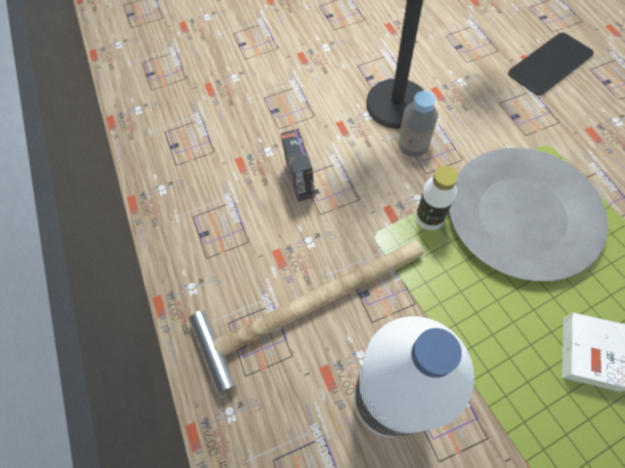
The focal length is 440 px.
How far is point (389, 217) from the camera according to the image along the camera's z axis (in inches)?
26.78

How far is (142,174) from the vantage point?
739 millimetres

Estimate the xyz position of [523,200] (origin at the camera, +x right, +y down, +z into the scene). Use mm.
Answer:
(323, -51, 675)

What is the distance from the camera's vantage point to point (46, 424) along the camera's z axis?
1441mm

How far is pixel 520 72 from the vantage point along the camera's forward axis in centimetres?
78.6

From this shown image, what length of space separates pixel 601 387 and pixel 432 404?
1.225 feet

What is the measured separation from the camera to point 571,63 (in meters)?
0.789

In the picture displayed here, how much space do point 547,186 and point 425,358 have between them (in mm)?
516

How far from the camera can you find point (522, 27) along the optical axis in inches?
33.29

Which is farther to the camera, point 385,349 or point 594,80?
point 594,80

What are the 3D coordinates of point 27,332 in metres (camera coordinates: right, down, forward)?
(-1.017, 0.354, 1.580)

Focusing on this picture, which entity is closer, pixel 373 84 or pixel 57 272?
pixel 57 272

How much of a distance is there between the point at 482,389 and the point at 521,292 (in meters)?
0.149

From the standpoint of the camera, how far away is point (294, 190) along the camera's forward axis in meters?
0.708

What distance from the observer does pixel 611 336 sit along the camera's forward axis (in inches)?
21.94

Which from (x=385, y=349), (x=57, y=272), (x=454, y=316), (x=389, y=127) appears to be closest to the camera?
(x=385, y=349)

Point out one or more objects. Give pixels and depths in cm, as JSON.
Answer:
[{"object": "bottle", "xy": [418, 125], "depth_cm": 66.0}, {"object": "plate", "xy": [528, 214], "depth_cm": 66.5}, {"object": "hammer", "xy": [286, 314], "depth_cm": 59.4}, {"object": "box", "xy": [594, 351], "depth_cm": 55.1}]

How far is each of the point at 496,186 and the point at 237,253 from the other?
413mm
